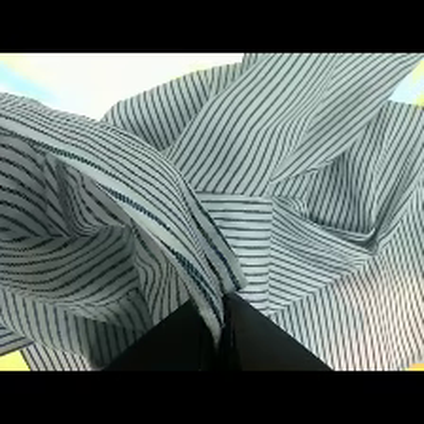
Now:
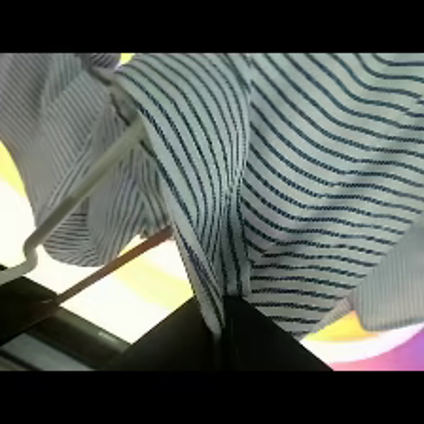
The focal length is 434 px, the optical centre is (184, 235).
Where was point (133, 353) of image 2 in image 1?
on the gripper
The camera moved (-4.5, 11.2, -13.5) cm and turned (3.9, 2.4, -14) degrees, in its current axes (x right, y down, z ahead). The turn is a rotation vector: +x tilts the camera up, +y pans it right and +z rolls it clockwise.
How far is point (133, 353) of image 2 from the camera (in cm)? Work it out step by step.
Match in image 1: it moves with the camera, so can't triangulate
Depth by eye ≈ 11.1 cm
